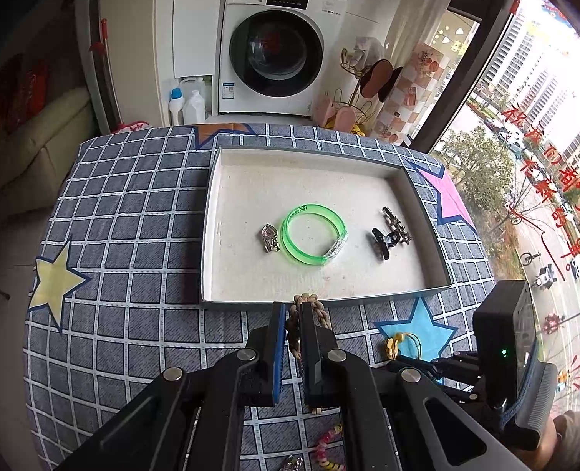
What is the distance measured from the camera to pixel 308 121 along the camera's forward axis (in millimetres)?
1396

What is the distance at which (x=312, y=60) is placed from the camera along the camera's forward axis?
870mm

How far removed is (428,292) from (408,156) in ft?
1.017

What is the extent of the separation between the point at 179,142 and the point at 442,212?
467 millimetres

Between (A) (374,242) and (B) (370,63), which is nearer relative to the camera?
(A) (374,242)

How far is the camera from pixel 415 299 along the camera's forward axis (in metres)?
0.264

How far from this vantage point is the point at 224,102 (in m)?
1.215

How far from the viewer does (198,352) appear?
0.637ft

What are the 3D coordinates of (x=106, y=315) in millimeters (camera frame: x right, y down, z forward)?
(-199, 83, 188)

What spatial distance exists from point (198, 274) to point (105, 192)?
202 millimetres

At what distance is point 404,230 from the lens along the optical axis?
315 millimetres

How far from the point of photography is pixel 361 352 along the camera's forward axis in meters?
0.221

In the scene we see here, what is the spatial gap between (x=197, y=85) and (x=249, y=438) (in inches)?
57.99

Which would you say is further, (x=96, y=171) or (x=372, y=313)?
(x=96, y=171)

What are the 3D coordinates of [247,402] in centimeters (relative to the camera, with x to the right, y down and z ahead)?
(-1.4, 5.3, 6.1)

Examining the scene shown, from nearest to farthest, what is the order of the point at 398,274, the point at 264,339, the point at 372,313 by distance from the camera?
the point at 264,339 < the point at 372,313 < the point at 398,274

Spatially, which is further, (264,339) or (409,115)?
(409,115)

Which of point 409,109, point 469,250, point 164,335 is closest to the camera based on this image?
point 164,335

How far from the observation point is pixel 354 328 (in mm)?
234

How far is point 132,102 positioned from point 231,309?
3.603 feet

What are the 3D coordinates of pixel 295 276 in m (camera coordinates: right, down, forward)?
(0.006, 0.044, 0.251)

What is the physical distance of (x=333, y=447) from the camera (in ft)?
0.527

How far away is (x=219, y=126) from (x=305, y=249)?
0.265 metres
